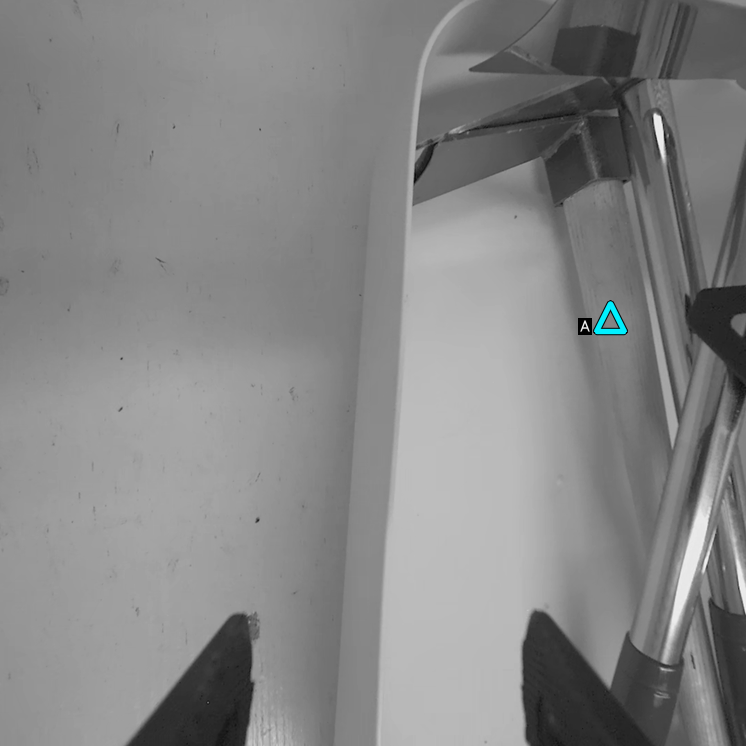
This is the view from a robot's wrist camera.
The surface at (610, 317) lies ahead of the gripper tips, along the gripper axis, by 6in.
